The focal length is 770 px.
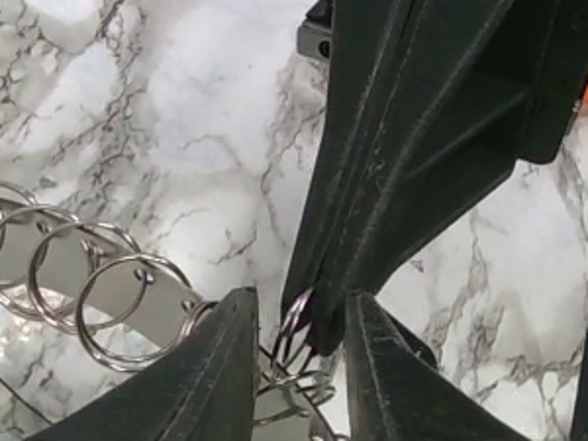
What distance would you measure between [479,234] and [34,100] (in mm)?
240

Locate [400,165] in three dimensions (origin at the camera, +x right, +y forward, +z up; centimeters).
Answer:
(2.1, 14.9, 1.1)

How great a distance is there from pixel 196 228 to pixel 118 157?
4.7cm

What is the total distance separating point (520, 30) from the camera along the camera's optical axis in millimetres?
167

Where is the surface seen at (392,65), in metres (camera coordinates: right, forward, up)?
(0.020, 0.150, 0.030)

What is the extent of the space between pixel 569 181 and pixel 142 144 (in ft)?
0.917

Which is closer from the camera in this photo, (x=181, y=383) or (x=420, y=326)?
(x=181, y=383)

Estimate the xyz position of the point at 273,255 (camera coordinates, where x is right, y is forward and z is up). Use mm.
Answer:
(-9, 356, -16)

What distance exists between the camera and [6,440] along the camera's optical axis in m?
0.269

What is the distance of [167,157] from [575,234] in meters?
0.255

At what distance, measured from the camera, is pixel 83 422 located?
86 mm

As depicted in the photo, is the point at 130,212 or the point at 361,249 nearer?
the point at 361,249

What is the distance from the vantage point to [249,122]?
389mm

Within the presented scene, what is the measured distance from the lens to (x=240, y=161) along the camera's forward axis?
0.374 metres

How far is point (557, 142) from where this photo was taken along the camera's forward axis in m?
0.192

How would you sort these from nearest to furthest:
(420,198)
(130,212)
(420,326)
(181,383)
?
(181,383) < (420,198) < (130,212) < (420,326)

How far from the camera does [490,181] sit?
190mm

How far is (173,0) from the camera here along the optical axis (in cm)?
40.9

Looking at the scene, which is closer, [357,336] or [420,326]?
[357,336]

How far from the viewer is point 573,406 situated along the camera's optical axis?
39.2 centimetres

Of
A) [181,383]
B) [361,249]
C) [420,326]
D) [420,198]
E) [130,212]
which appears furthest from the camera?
[420,326]

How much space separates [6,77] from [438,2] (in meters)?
0.250

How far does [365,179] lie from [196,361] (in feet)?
0.194
